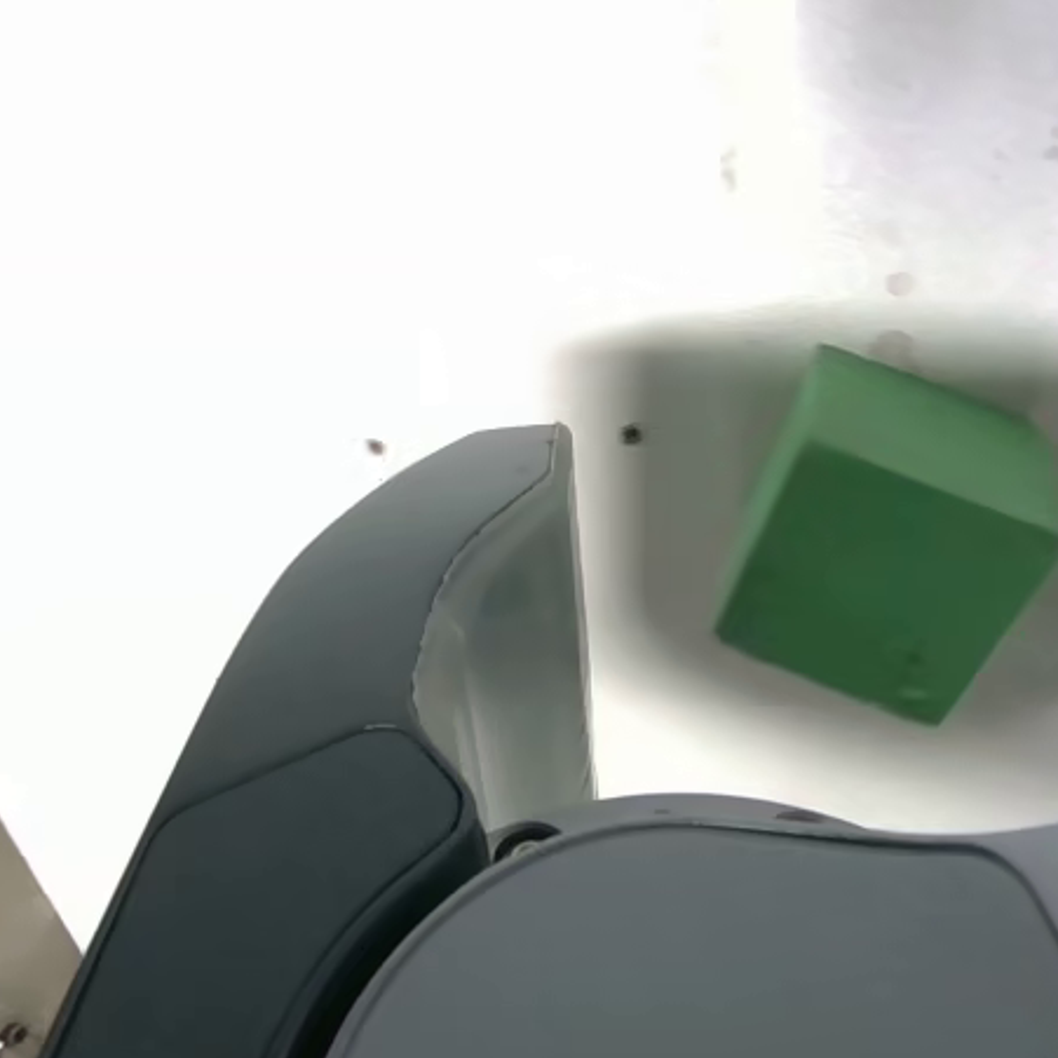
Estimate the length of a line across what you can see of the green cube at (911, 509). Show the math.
True size ≈ 5.4 cm
Edges: (841, 691), (957, 391)
Size in the image = √((957 − 841)² + (691 − 391)²) = 322 px
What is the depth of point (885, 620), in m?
0.138
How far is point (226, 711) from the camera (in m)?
0.079
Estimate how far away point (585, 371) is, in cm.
17.7
